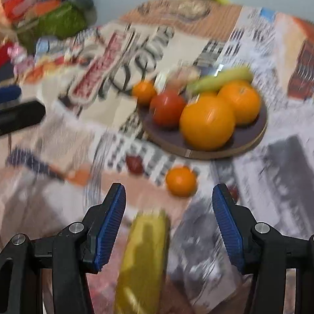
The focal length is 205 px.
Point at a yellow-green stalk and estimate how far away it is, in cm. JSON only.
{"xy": [144, 264], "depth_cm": 15.0}
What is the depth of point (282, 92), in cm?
31.0
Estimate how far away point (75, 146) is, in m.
0.28
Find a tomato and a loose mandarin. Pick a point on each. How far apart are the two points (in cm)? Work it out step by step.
Tomato: at (167, 109), depth ≈ 25.1 cm
Loose mandarin: at (181, 181), depth ≈ 20.7 cm
Difference in the image plane ≈ 8.2 cm
Depth difference = 25.1 - 20.7 = 4.4 cm
Distance = √(difference in the image plane² + depth difference²) = √(8.2² + 4.4²) = 9.3 cm
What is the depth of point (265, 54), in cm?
37.8
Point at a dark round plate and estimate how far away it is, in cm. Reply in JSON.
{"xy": [256, 135], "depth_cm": 24.7}
